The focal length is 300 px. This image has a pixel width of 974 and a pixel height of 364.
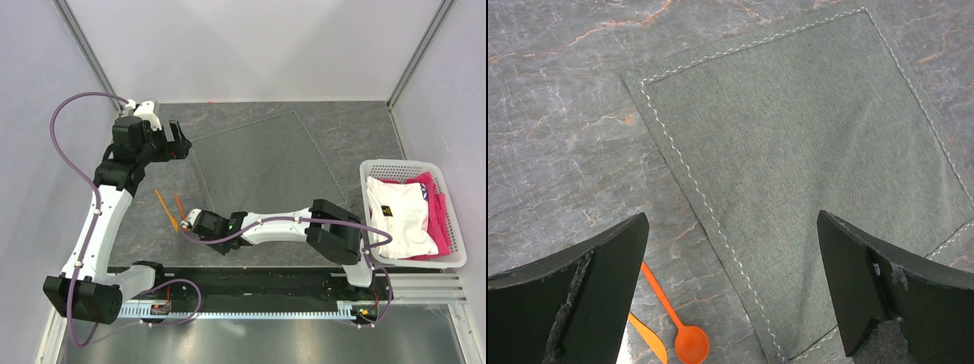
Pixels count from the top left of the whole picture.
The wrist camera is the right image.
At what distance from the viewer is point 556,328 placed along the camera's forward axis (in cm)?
7.4

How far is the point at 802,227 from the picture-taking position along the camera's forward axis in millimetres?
450

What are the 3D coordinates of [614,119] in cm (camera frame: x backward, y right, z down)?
(-40.5, -16.4, -8.7)

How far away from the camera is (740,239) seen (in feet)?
1.383

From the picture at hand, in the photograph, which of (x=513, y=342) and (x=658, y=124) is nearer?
(x=513, y=342)

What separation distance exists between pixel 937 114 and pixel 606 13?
60.3 centimetres

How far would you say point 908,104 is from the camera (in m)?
0.551

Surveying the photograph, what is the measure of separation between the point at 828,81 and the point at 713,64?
202 mm

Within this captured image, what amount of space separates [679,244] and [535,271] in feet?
1.066

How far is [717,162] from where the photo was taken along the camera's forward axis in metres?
0.433

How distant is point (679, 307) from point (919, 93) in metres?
0.567

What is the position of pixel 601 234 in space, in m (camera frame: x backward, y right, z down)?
(-0.113, -0.051, 0.020)

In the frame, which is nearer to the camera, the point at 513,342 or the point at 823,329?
the point at 513,342

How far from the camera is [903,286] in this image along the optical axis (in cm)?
7.4

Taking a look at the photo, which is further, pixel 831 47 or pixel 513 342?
pixel 831 47

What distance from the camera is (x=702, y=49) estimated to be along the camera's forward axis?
1.504ft

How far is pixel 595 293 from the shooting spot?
95mm
